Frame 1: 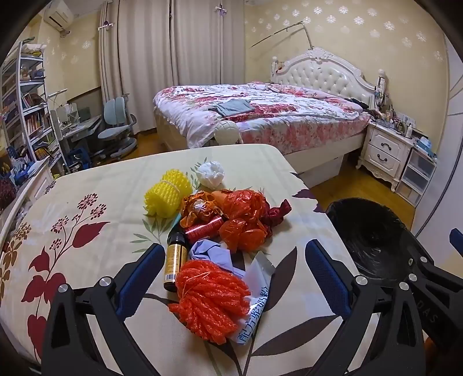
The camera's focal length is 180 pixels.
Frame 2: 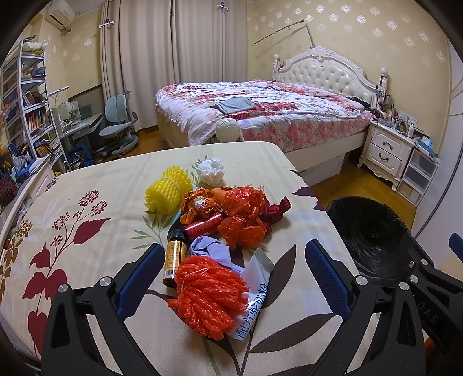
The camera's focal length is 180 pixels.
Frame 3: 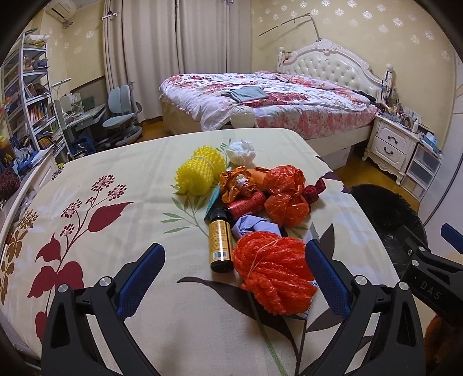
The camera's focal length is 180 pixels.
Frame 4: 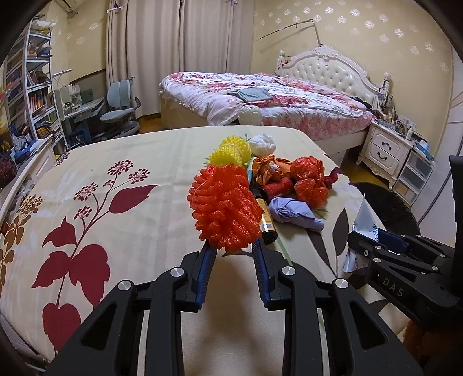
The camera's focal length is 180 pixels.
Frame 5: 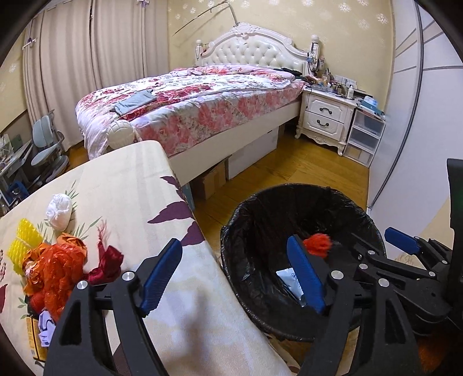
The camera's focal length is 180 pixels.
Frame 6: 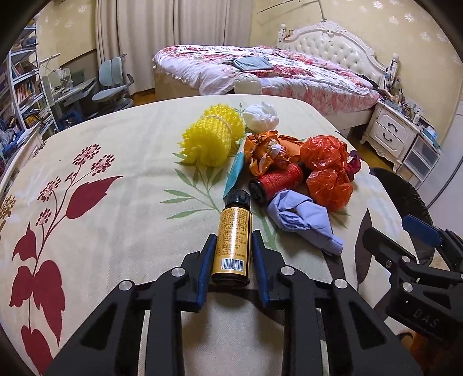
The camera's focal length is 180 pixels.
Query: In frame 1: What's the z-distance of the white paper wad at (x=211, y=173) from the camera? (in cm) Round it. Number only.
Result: 29
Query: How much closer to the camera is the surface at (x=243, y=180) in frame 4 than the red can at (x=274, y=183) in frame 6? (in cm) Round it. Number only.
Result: 3
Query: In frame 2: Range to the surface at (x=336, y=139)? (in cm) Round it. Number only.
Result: 109
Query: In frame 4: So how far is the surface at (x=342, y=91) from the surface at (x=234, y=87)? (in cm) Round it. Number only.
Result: 169
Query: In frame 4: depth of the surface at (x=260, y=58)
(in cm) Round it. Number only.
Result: 269
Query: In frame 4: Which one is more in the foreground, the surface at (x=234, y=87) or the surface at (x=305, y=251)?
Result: surface at (x=305, y=251)
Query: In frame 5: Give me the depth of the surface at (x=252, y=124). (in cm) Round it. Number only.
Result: 104
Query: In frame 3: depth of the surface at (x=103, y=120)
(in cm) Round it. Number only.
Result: 196
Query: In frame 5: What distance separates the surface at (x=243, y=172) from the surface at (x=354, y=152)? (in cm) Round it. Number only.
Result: 117
